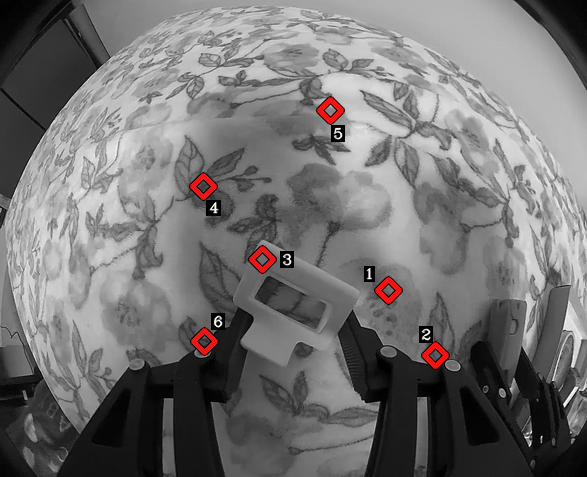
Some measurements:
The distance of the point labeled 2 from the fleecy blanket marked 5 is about 19.6 centimeters.
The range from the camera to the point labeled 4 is 14.3 centimeters.
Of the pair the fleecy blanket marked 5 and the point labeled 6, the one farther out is the fleecy blanket marked 5.
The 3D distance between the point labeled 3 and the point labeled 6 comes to 7.1 centimeters.
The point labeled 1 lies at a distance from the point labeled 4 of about 13.9 centimeters.
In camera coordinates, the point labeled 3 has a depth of 9.8 centimeters.
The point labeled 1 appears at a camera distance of 12.6 centimeters.
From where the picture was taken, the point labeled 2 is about 11.6 centimeters away.
